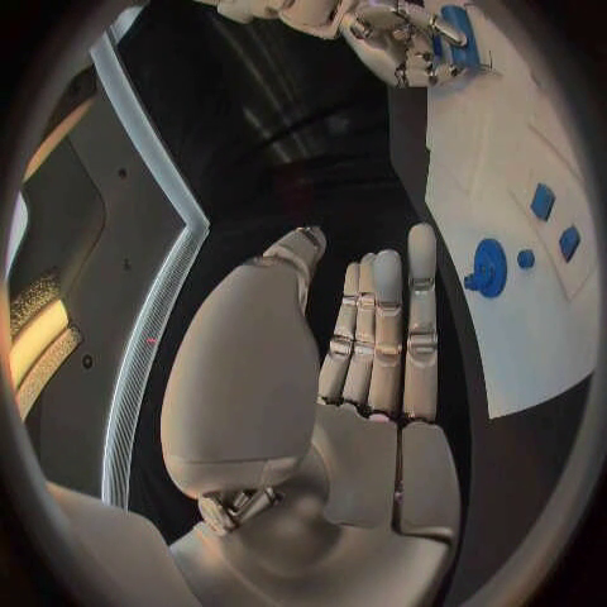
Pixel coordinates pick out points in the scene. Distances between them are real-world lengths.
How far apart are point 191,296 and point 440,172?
146.0 cm

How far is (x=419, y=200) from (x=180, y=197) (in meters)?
1.716

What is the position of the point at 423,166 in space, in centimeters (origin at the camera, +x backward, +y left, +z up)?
(-29.9, -28.1, 26.2)

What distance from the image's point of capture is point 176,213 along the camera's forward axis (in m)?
1.166

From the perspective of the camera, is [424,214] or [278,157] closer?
[424,214]

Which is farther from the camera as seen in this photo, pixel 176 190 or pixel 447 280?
pixel 176 190

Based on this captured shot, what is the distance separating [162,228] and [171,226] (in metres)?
0.081

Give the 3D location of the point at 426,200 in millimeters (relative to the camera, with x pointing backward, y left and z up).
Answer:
(-326, -298, 201)

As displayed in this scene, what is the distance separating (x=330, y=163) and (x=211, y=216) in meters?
1.210

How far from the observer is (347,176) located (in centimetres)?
100.6

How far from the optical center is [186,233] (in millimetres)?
1253

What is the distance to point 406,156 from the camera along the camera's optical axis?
1.262ft

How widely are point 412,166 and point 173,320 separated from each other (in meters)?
1.605

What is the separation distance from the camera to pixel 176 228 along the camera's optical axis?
1183mm

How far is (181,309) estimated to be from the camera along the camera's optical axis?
3.705 ft

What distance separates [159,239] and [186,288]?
42.1cm

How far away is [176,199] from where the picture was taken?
113.8cm

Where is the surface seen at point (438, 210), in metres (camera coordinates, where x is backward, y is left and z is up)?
(-0.277, -0.283, 0.158)

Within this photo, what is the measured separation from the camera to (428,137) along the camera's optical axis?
0.730ft

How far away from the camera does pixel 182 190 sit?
1.175 m
